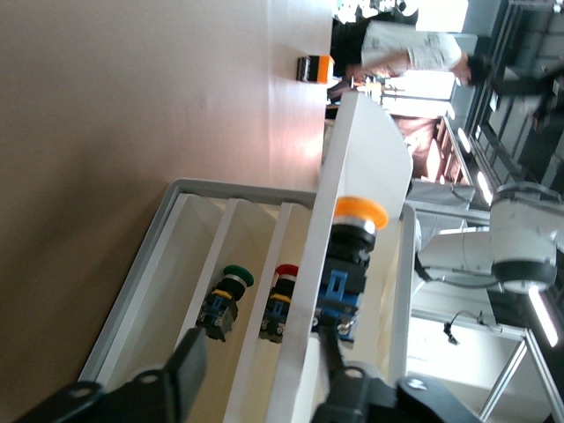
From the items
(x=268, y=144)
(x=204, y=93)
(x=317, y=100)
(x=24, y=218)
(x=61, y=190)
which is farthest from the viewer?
(x=317, y=100)

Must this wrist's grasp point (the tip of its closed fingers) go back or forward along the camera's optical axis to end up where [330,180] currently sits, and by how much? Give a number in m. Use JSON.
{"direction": "forward", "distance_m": 0.032}

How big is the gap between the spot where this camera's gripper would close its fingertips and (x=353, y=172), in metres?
0.161

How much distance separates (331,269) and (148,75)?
28.7 cm

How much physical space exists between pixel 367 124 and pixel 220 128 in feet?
1.088

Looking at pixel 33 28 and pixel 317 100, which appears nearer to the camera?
pixel 33 28

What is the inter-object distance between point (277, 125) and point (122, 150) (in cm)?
54.3

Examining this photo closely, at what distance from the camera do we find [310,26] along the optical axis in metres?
1.019

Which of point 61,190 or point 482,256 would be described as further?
point 482,256

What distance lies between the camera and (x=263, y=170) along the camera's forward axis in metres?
0.777

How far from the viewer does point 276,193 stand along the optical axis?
387mm

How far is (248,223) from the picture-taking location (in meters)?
0.410

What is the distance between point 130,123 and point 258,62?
38.3 centimetres

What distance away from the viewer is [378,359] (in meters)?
0.316

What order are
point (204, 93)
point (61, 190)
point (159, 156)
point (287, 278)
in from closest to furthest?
point (61, 190)
point (287, 278)
point (159, 156)
point (204, 93)

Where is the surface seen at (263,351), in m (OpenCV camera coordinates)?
(-0.020, 0.134, 0.335)

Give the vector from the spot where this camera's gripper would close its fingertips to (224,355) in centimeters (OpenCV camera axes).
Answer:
(-5.5, 8.9, 20.3)

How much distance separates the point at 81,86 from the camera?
0.276m

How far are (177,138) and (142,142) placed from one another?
0.068 meters

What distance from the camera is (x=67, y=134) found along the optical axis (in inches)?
10.61

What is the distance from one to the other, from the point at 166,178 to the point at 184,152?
5.0 cm

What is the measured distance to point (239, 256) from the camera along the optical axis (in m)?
0.405

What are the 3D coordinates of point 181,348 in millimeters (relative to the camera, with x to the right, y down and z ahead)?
(-41, 54, 137)

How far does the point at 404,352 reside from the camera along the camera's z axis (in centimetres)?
28.6

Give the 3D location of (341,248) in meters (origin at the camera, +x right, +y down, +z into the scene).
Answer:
(0.035, 0.021, 0.212)

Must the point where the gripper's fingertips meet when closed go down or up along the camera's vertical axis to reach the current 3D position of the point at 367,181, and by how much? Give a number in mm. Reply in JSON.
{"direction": "up", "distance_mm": 91}

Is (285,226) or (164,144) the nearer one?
(285,226)
